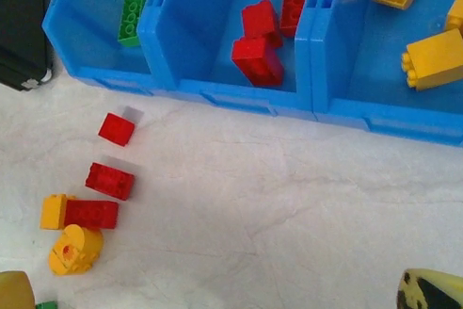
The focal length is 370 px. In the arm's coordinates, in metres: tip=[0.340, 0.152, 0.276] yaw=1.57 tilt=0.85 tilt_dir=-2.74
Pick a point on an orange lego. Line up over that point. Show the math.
Orange lego: pixel (75, 252)
Spot straight below the gripper: (337, 273)
Error right in the picture ≈ -0.277 m
Error up in the picture ≈ 0.025 m
Picture right, in the arm's axes = (cos(yaw), sin(yaw)) = (cos(1.57), sin(1.57)) = (0.001, 1.000)
Picture up, in the arm's axes = (-sin(yaw), cos(yaw)) = (-1.000, 0.001)
Move = error right × picture right + error up × picture up = -0.277 × (0.001, 1.000) + 0.025 × (-1.000, 0.001) = (-0.025, -0.277) m
Goal = tip + move = (0.340, 0.152) + (-0.025, -0.277) = (0.315, -0.125) m
Distance to move = √((-0.025)² + (-0.277)²) = 0.278 m
Lined up already (within 0.02 m)? 0.278 ≥ 0.02, so no
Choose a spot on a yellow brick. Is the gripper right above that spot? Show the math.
Yellow brick: pixel (435, 61)
Spot straight below the gripper: (337, 273)
Error right in the picture ≈ 0.098 m
Error up in the picture ≈ 0.162 m
Picture right, in the arm's axes = (cos(yaw), sin(yaw)) = (cos(1.57), sin(1.57)) = (0.001, 1.000)
Picture up, in the arm's axes = (-sin(yaw), cos(yaw)) = (-1.000, 0.001)
Move = error right × picture right + error up × picture up = 0.098 × (0.001, 1.000) + 0.162 × (-1.000, 0.001) = (-0.162, 0.098) m
Goal = tip + move = (0.340, 0.152) + (-0.162, 0.098) = (0.178, 0.250) m
Distance to move = √((-0.162)² + 0.098²) = 0.189 m
Lined up (within 0.02 m)? 0.189 ≥ 0.02, so no
